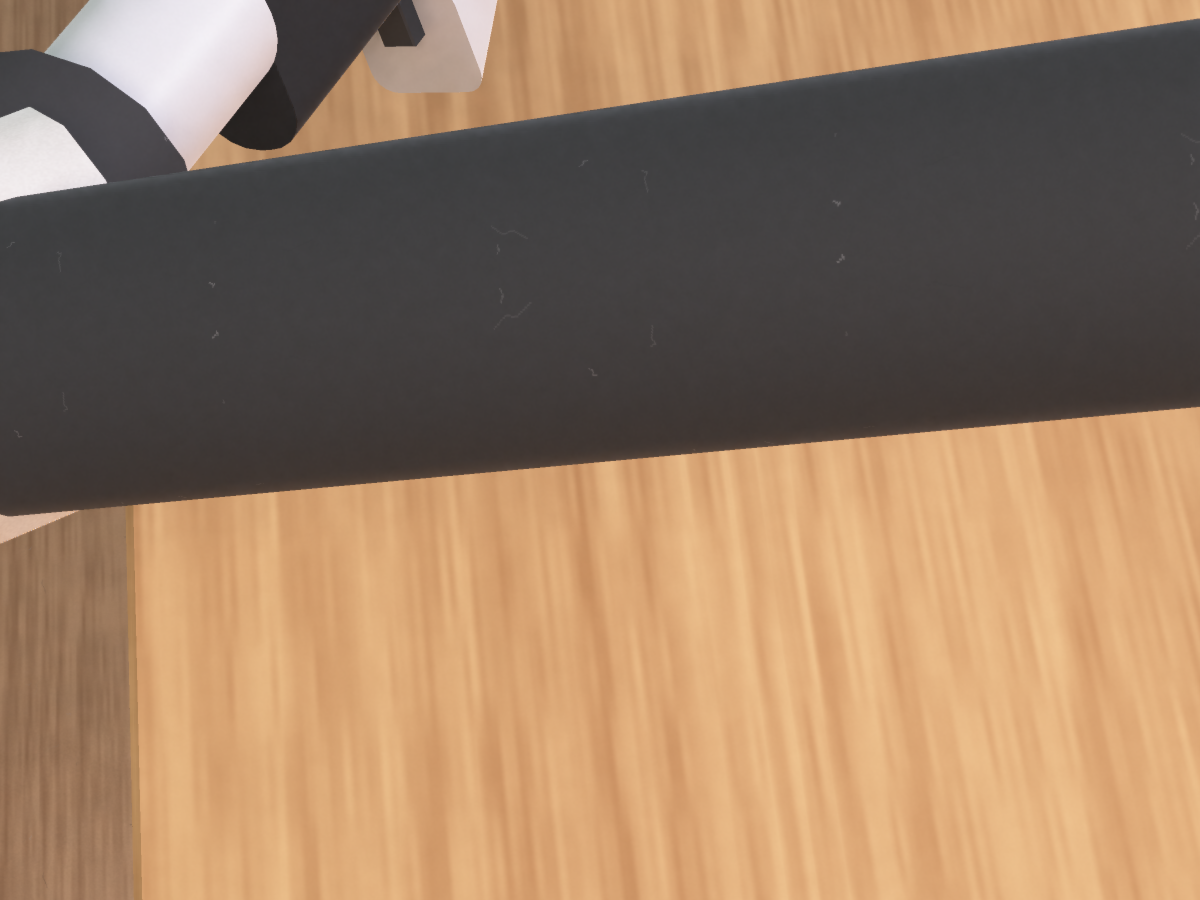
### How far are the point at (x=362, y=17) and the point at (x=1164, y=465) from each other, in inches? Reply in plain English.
approx 9.0 inches

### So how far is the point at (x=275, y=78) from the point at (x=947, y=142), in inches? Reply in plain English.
Roughly 11.9 inches.

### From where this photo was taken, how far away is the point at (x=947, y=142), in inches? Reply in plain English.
Its depth is about 28.1 inches.

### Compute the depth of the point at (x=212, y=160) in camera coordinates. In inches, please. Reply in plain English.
The depth is 44.9 inches.

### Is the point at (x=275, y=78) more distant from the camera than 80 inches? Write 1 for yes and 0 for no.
0

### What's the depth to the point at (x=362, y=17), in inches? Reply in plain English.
The camera is 39.8 inches from the point at (x=362, y=17).

